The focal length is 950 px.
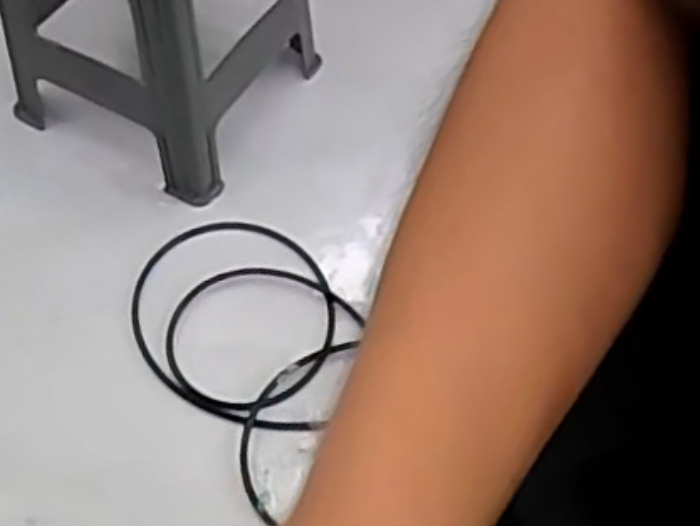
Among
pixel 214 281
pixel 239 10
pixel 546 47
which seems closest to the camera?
pixel 546 47

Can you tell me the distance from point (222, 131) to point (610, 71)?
5.288ft

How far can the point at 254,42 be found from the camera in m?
1.80

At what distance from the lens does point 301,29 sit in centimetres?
196.1

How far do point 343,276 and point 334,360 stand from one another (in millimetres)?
236

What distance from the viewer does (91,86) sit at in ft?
5.57

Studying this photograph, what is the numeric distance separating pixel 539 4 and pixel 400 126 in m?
1.82

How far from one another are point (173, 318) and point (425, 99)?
2.874 ft

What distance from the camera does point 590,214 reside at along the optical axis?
0.913ft

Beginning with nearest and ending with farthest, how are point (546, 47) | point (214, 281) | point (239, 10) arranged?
1. point (546, 47)
2. point (214, 281)
3. point (239, 10)

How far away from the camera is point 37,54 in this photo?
175.3cm

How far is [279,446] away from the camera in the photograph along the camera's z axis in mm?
1528

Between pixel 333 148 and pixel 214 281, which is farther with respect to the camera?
pixel 333 148

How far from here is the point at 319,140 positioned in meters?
1.99

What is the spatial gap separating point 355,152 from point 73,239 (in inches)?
24.51

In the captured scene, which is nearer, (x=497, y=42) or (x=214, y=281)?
(x=497, y=42)

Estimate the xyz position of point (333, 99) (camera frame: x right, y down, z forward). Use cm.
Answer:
(-3.8, -35.8, 206.3)

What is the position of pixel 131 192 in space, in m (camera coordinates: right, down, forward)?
(-0.418, -0.135, 1.784)

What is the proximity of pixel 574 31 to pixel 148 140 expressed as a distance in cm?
159.8

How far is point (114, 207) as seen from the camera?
1.77 m

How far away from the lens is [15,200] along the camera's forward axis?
1738 millimetres

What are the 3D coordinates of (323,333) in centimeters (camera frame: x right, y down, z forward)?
(-4.7, 12.1, 164.0)
